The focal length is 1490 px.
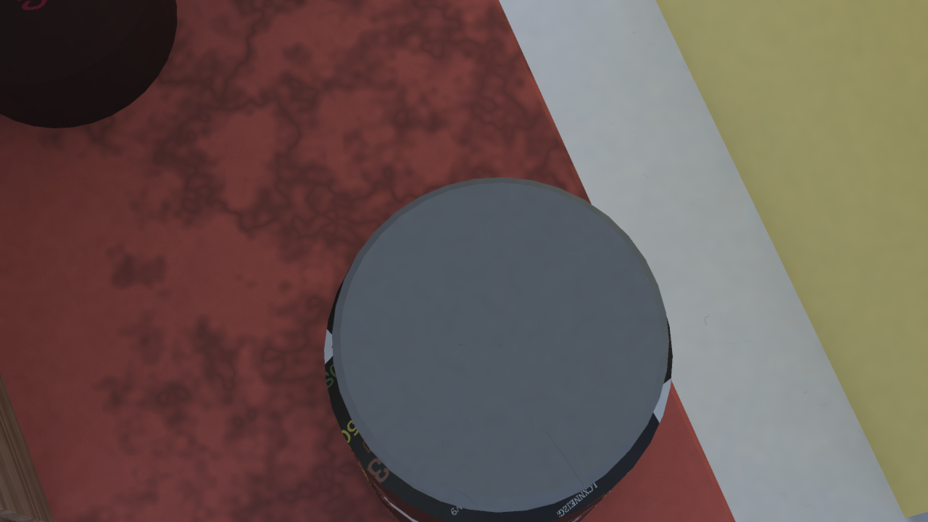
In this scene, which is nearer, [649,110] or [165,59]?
[165,59]

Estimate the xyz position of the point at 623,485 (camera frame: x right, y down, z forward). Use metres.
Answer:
(0.049, 0.070, 0.463)

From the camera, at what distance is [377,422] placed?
13.16 inches

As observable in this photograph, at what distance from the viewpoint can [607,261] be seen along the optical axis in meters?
0.344

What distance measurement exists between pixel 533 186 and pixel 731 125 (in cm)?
104.4

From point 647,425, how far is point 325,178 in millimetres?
175

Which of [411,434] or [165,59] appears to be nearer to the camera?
[411,434]

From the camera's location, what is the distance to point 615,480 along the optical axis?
1.149ft

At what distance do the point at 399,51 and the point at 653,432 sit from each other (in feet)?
0.637

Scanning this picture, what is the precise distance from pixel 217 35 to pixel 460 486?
8.91 inches

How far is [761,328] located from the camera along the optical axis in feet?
4.461

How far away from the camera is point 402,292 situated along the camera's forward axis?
342mm

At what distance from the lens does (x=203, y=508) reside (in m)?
0.461

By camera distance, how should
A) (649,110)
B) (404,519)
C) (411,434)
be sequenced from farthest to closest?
(649,110) > (404,519) > (411,434)

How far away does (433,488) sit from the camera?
33.2 cm

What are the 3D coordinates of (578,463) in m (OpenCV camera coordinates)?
(0.026, 0.045, 0.332)

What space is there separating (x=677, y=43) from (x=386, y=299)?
1.128 metres

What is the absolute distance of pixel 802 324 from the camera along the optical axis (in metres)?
1.361

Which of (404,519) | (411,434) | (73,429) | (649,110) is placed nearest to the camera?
(411,434)

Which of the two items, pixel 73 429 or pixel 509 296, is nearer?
pixel 509 296

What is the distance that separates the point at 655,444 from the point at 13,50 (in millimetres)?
226

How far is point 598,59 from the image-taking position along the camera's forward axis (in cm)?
142.4

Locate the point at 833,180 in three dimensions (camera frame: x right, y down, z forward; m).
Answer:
(0.289, -0.063, 1.169)
